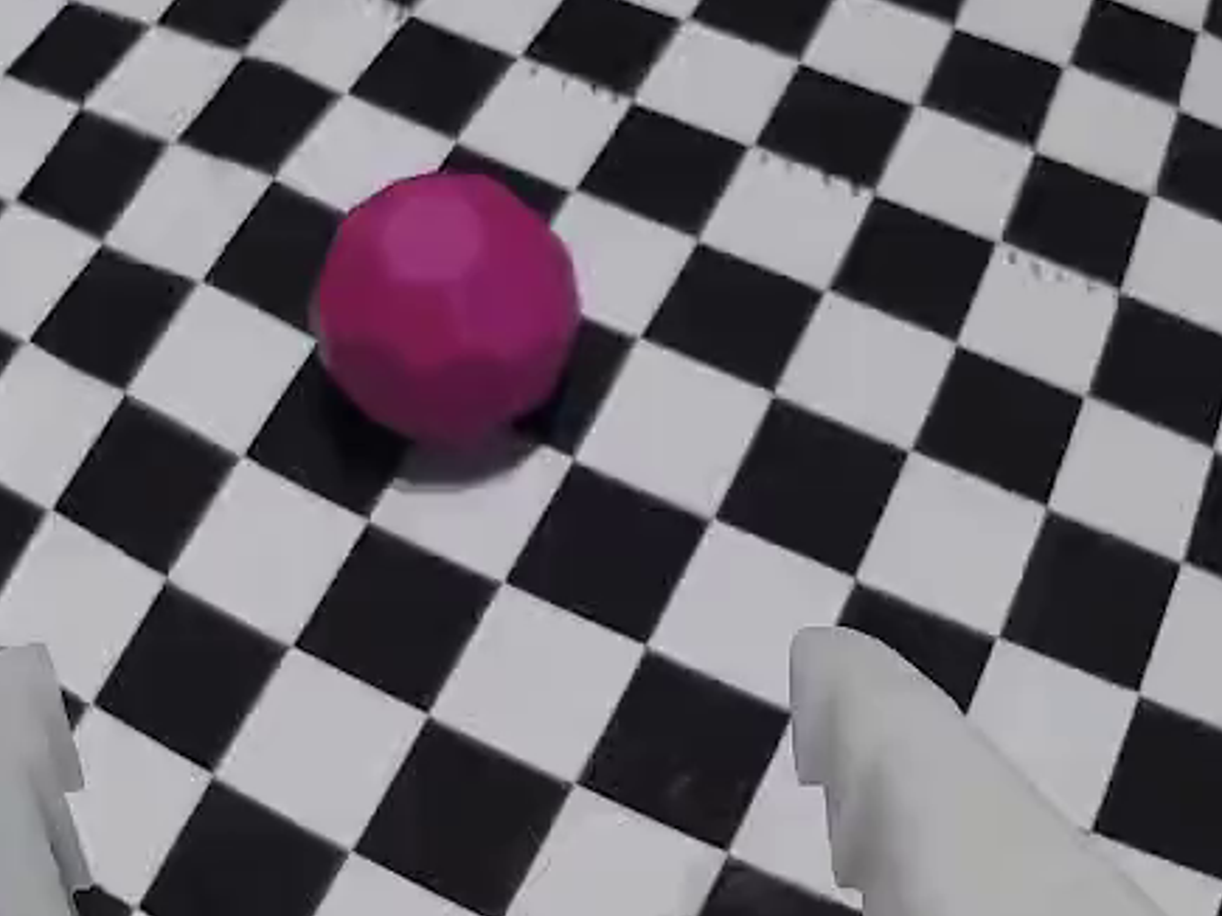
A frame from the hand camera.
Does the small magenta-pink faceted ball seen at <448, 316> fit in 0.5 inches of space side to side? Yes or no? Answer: No.
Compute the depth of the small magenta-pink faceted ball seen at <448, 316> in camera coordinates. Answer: I'd estimate 18 centimeters.
